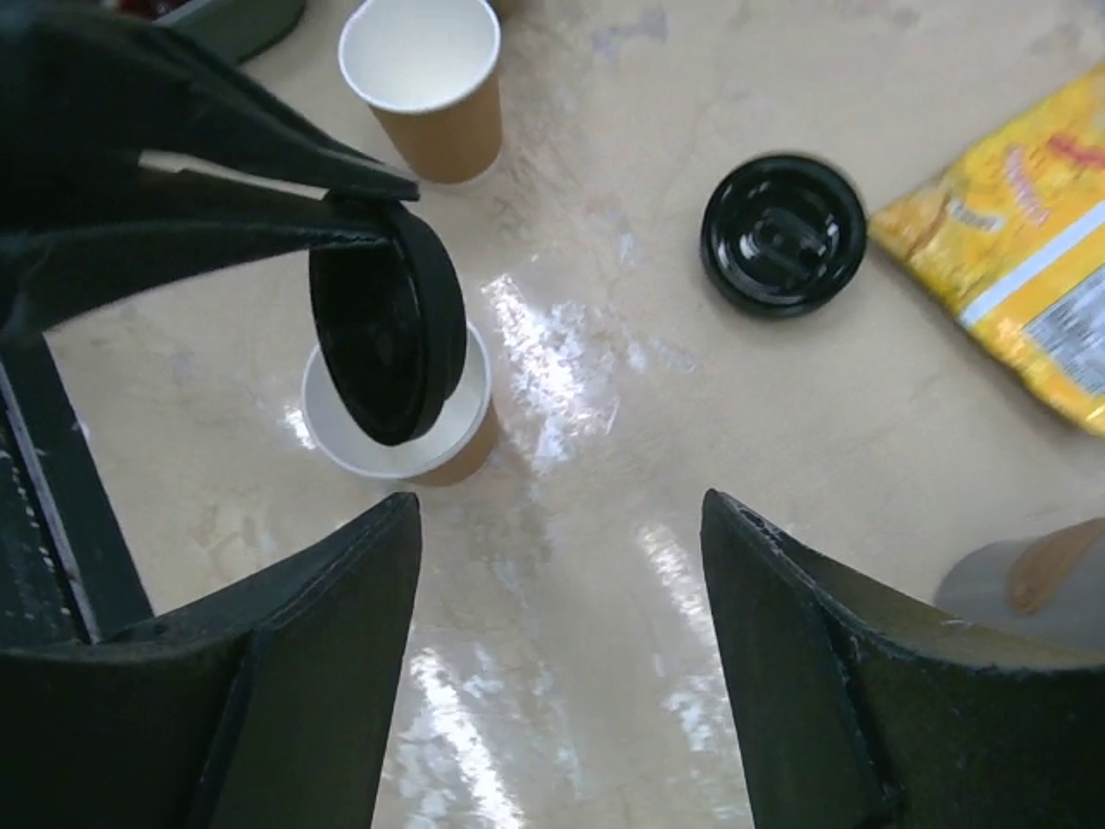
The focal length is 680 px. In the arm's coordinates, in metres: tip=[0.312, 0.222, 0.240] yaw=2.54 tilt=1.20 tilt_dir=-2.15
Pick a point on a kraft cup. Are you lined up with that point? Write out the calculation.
Kraft cup: pixel (451, 453)
Where the gripper would land, going straight down: (592, 592)
Gap right in the picture ≈ -0.065 m
Gap up in the picture ≈ 0.061 m
Picture right, in the arm's axes = (cos(yaw), sin(yaw)) = (cos(2.54), sin(2.54)) = (-0.824, 0.566)
Picture up, in the arm's axes = (-sin(yaw), cos(yaw)) = (-0.566, -0.824)
Move = gap right × picture right + gap up × picture up = -0.065 × (-0.824, 0.566) + 0.061 × (-0.566, -0.824) = (0.019, -0.087) m
New position = tip + move = (0.312, 0.222) + (0.019, -0.087) = (0.331, 0.135) m
Distance to move = √(0.019² + (-0.087)²) = 0.089 m
Lined up (within 0.02 m)? 0.089 ≥ 0.02, so no
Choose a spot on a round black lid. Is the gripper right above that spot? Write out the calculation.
Round black lid: pixel (385, 301)
Where the gripper would land, going straight down: (592, 592)
Gap right in the picture ≈ -0.071 m
Gap up in the picture ≈ 0.095 m
Picture right, in the arm's axes = (cos(yaw), sin(yaw)) = (cos(2.54), sin(2.54)) = (-0.824, 0.566)
Picture up, in the arm's axes = (-sin(yaw), cos(yaw)) = (-0.566, -0.824)
Move = gap right × picture right + gap up × picture up = -0.071 × (-0.824, 0.566) + 0.095 × (-0.566, -0.824) = (0.005, -0.118) m
New position = tip + move = (0.312, 0.222) + (0.005, -0.118) = (0.317, 0.104) m
Distance to move = √(0.005² + (-0.118)²) = 0.118 m
Lined up (within 0.02 m)? 0.118 ≥ 0.02, so no
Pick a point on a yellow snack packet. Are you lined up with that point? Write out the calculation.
Yellow snack packet: pixel (1003, 237)
Where the gripper would land, going straight down: (592, 592)
Gap right in the picture ≈ 0.234 m
Gap up in the picture ≈ 0.190 m
Picture right, in the arm's axes = (cos(yaw), sin(yaw)) = (cos(2.54), sin(2.54)) = (-0.824, 0.566)
Picture up, in the arm's axes = (-sin(yaw), cos(yaw)) = (-0.566, -0.824)
Move = gap right × picture right + gap up × picture up = 0.234 × (-0.824, 0.566) + 0.190 × (-0.566, -0.824) = (-0.300, -0.024) m
New position = tip + move = (0.312, 0.222) + (-0.300, -0.024) = (0.012, 0.198) m
Distance to move = √((-0.300)² + (-0.024)²) = 0.301 m
Lined up (within 0.02 m)? 0.301 ≥ 0.02, so no
